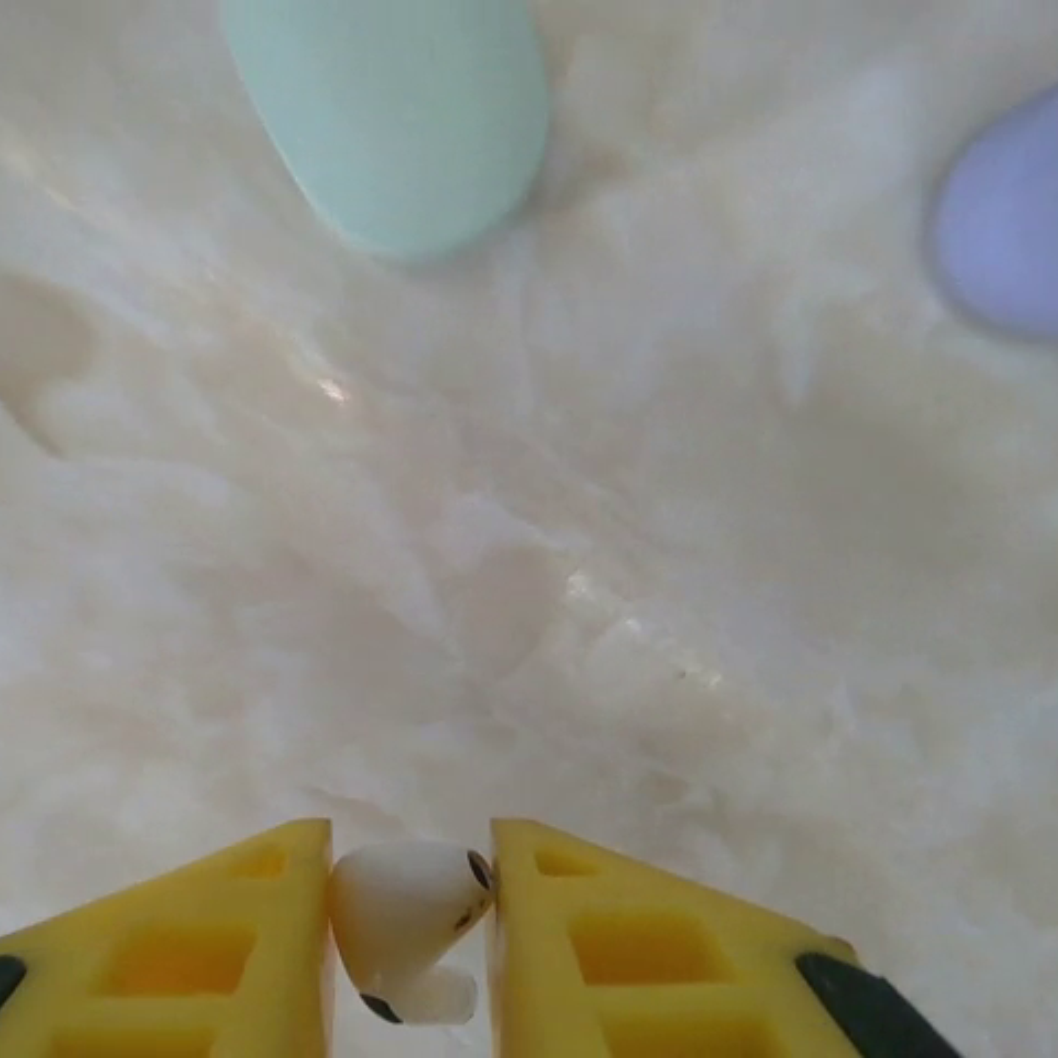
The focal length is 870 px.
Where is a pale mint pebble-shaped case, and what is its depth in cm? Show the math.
Location: (406, 109)
Edges: (265, 130), (547, 130)
Size in pixels = 547 - 265 = 282 px
True size ≈ 4.2 cm
Depth = focal length · true size / size in pixels = 870 · 4.2 / 282 = 13.0 cm
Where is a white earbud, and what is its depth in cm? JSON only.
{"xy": [406, 898], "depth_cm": 8.4}
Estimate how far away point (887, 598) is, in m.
0.163
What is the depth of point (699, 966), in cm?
6.8
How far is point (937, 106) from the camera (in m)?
0.146
